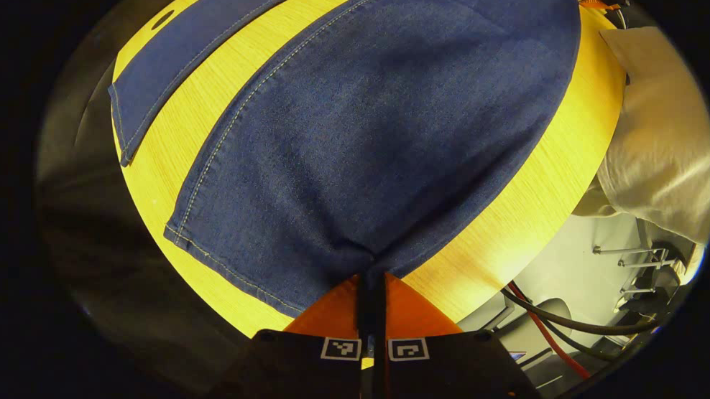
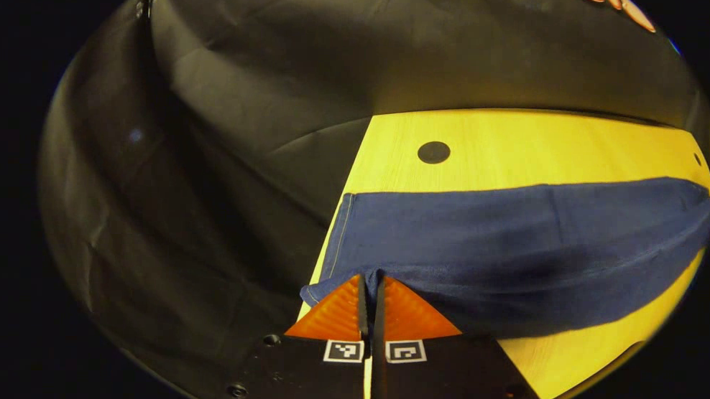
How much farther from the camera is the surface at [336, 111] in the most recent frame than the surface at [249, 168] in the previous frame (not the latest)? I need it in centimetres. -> 21.6 cm
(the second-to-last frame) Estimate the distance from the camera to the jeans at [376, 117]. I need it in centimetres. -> about 12.5 cm
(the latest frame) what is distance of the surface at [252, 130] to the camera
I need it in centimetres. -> about 40.3 cm
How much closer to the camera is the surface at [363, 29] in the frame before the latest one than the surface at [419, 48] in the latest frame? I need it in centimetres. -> 9.4 cm
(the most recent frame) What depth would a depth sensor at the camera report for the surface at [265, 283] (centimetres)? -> about 50.3 cm
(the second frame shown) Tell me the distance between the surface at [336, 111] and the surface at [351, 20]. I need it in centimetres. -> about 18.0 cm
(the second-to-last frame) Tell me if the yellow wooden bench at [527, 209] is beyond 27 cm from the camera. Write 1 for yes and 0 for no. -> 0
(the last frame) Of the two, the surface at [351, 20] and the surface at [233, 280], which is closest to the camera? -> the surface at [351, 20]
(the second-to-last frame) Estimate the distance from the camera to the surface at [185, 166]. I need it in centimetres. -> about 14.4 cm
